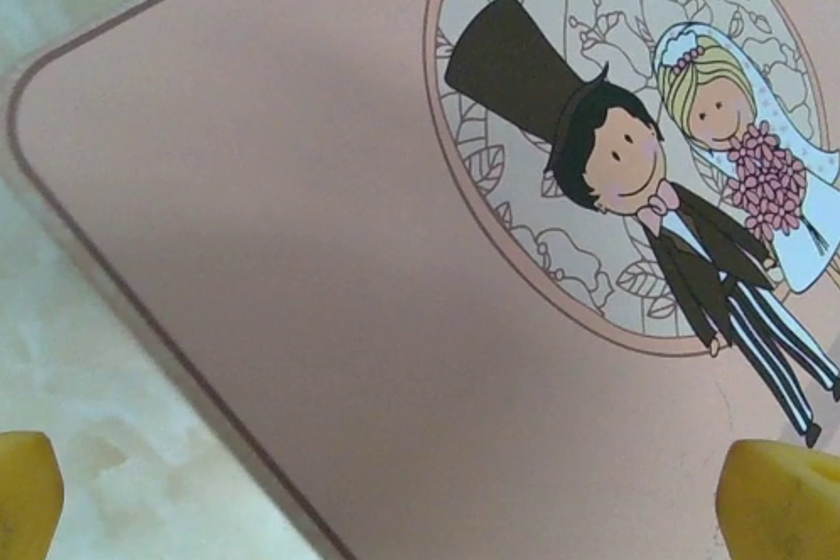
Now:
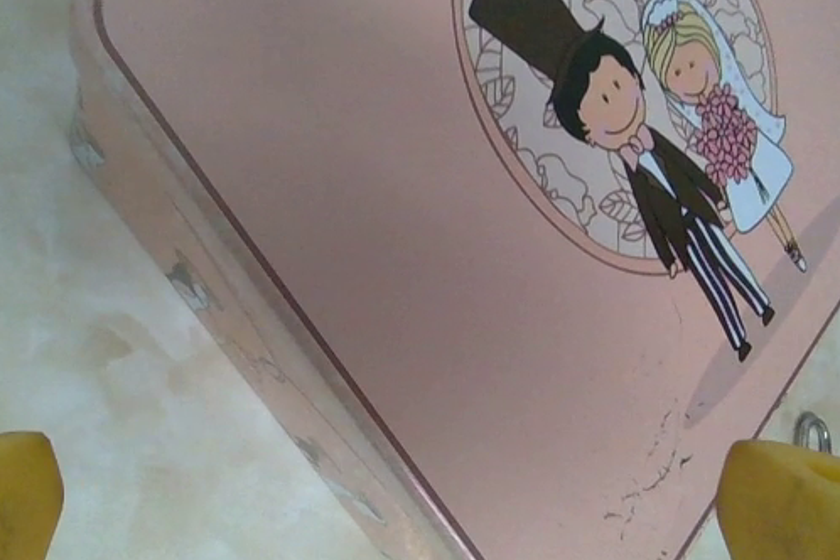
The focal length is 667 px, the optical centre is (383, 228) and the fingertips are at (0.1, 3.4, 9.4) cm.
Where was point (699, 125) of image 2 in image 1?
[733, 173]
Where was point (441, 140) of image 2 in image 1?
[417, 228]
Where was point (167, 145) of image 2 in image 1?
[93, 269]
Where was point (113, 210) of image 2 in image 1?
[103, 304]
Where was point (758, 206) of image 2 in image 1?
[815, 259]
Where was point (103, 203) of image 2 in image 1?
[92, 298]
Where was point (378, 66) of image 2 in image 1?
[338, 152]
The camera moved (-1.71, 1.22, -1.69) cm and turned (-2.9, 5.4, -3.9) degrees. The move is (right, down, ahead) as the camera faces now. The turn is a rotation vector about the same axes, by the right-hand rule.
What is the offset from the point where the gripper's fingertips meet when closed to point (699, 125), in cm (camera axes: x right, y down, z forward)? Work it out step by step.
Same point in image 1: (733, 173)
Lens distortion: small
With the camera's turn undone = (733, 173) rotated by (2.9, -5.4, 3.9) degrees = (662, 163)
Parallax in y = 163 − 125 = 38 px
Pixels from centre = 163 − 228 = -65 px
Depth = (focal length × move down − pixels from centre × move ahead) ÷ parallax = (667 × 1.22 − (-65) × (-1.69)) ÷ 38 = (813.74 − 109.85) ÷ 38 = 703.89 ÷ 38 = 18.5 cm
Right of the camera = (x − centre x) × depth ÷ focal length = (699 − 383) × 18.5 ÷ 667 = 8.8 cm
Down from the camera = (y − centre y) × depth ÷ focal length = (125 − 228) × 18.5 ÷ 667 = -2.9 cm
From the fingertips = (right, down, depth) − fingertips = (8.8, -2.9, 18.5) − (0.1, 3.4, 9.4) = (8.7, -6.3, 9.1) cm
Between the fingers? no
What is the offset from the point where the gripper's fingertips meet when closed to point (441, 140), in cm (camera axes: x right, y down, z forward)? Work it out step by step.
Same point in image 1: (417, 228)
Lens distortion: small
With the camera's turn undone = (417, 228) rotated by (2.9, -5.4, 3.9) degrees = (355, 194)
Parallax in x = 355 − 441 = -86 px
Pixels from centre = 355 − 383 = -28 px
Depth = (focal length × move right − pixels from centre × move ahead) ÷ parallax = (667 × (-1.71) − (-28) × (-1.69)) ÷ (-86) = (-1140.57 − 47.32) ÷ (-86) = -1187.89 ÷ (-86) = 13.8 cm
Right of the camera = (x − centre x) × depth ÷ focal length = (441 − 383) × 13.8 ÷ 667 = 1.2 cm
Down from the camera = (y − centre y) × depth ÷ focal length = (140 − 228) × 13.8 ÷ 667 = -1.8 cm
From the fingertips = (right, down, depth) − fingertips = (1.2, -1.8, 13.8) − (0.1, 3.4, 9.4) = (1.1, -5.2, 4.4) cm
Between the fingers? no
